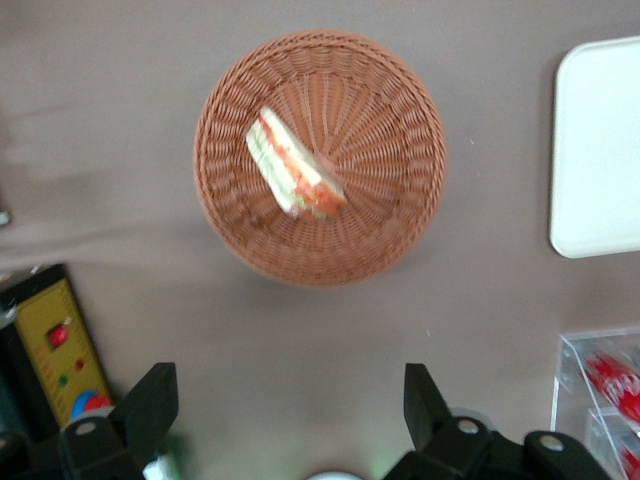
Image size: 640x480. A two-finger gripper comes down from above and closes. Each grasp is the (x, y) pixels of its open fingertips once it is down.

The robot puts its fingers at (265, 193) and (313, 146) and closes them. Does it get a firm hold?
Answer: Yes

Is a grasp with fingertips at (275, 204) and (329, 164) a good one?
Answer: Yes

